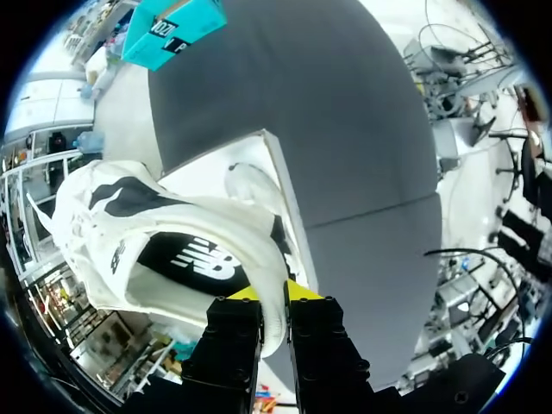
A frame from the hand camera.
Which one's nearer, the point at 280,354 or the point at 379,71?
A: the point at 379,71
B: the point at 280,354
A
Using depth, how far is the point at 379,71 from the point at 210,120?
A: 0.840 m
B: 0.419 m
B
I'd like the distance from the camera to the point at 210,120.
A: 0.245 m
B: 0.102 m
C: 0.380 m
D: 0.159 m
C
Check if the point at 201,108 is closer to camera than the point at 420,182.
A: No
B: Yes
A
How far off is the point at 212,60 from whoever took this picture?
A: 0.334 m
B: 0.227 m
A
